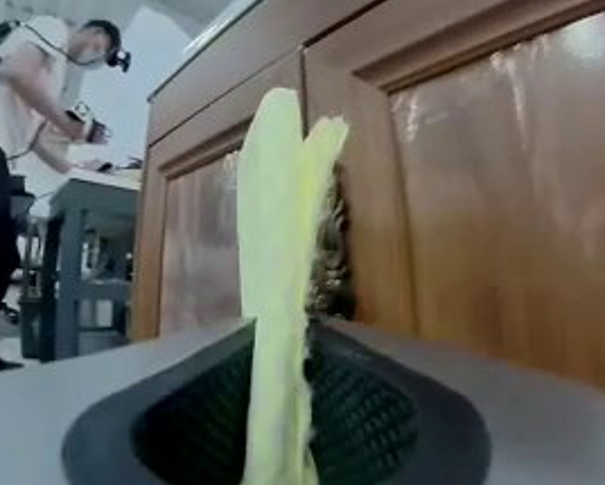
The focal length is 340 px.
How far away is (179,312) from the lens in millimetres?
313

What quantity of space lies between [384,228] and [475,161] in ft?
0.160

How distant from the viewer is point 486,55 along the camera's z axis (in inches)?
4.68

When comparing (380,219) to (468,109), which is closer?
(468,109)

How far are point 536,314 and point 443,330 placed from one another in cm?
3.7

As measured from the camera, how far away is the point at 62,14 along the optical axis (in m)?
2.471

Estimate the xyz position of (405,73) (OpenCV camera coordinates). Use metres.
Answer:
(0.050, -0.078, 0.143)

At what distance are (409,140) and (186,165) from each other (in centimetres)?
23.1

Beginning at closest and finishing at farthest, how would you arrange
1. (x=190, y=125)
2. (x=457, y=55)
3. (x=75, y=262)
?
(x=457, y=55)
(x=190, y=125)
(x=75, y=262)

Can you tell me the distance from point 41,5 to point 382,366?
13.491 feet

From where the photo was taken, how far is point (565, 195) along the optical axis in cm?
10.4

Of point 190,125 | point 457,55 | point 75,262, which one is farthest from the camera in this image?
point 75,262

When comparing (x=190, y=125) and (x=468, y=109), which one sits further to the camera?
(x=190, y=125)

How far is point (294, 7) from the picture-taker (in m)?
0.197

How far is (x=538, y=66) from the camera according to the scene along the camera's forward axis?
0.105 m

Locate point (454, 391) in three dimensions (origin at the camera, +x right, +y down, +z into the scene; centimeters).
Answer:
(3.2, 3.3, 7.1)

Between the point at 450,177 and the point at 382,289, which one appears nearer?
the point at 450,177

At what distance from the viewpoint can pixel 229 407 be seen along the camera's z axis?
9.3 centimetres

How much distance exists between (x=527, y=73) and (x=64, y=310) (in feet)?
3.703

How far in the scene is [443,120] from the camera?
13.5 cm

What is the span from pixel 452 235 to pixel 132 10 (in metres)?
3.487

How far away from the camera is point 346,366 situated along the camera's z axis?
9.2 centimetres

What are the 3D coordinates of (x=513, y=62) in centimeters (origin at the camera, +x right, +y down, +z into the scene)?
(8.7, -6.8, 11.2)
